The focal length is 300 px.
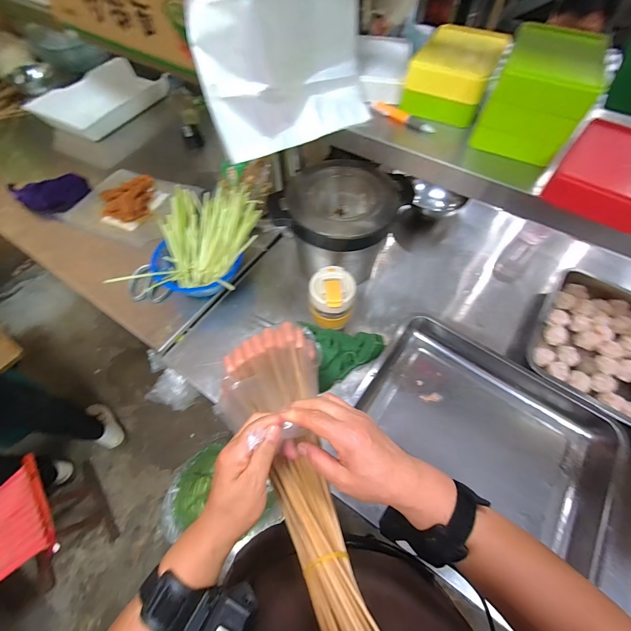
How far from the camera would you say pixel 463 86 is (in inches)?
17.37

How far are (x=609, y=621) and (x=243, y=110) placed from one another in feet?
2.198

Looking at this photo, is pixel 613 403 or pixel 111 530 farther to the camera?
pixel 111 530

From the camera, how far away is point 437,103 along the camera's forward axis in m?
0.477

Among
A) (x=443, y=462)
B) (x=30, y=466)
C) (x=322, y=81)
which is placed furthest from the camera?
(x=30, y=466)

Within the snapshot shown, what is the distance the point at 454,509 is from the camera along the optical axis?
27.6 centimetres

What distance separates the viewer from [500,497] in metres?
0.492

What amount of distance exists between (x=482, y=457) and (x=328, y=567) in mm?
376

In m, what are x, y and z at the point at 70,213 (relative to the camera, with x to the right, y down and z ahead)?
(-0.633, -0.263, 0.780)

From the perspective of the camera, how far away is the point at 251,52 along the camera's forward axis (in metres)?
0.395

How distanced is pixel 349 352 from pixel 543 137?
427 mm

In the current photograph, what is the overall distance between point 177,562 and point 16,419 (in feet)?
3.783

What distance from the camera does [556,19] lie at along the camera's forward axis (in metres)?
1.155

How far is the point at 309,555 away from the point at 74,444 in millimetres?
1343

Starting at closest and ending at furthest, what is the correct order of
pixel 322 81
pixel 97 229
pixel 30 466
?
pixel 322 81 < pixel 97 229 < pixel 30 466

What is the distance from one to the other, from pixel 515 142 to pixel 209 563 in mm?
617

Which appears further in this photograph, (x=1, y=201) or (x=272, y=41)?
(x=1, y=201)

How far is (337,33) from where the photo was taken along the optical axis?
44.0cm

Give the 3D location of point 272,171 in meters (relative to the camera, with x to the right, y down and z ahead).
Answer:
(-0.093, -0.315, 0.662)

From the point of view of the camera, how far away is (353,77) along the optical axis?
481 millimetres

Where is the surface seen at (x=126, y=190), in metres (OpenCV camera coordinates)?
(-0.486, -0.321, 0.776)

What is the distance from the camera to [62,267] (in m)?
0.683

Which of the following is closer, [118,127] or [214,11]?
[214,11]
